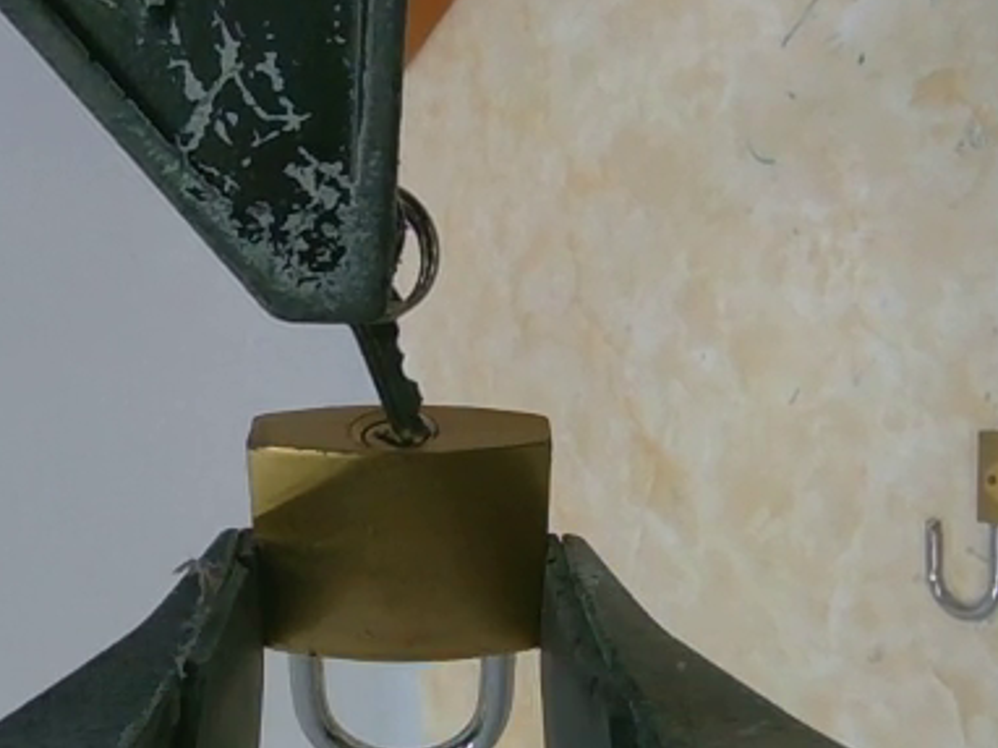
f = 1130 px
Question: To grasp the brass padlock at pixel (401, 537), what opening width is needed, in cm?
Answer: 3.5 cm

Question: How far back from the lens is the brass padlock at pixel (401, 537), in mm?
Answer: 136 mm

